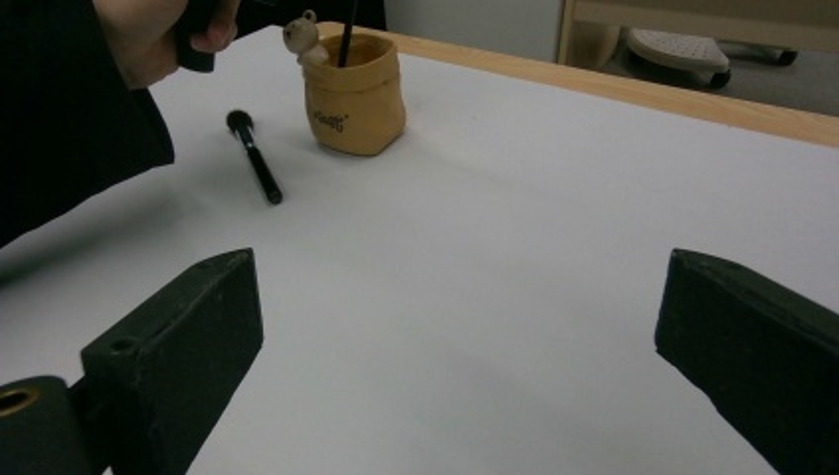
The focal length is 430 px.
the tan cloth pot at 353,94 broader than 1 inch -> yes
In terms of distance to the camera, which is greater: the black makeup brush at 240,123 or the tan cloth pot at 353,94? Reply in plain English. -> Ranking the black makeup brush at 240,123 and the tan cloth pot at 353,94 by depth, the farther comes out as the black makeup brush.
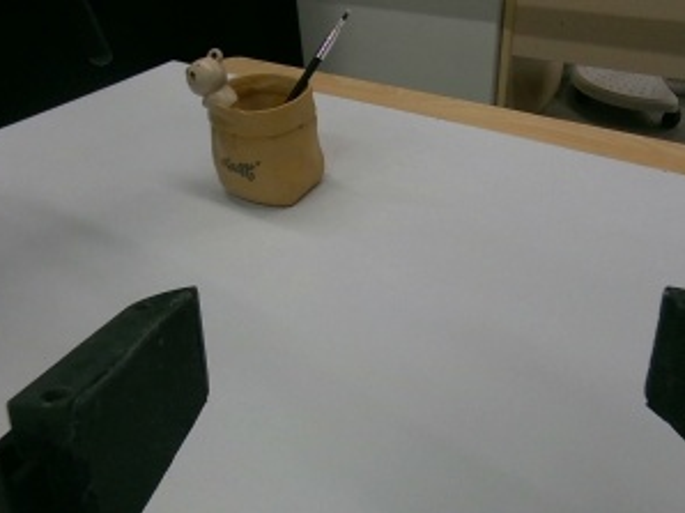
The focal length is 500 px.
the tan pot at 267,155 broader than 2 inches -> yes
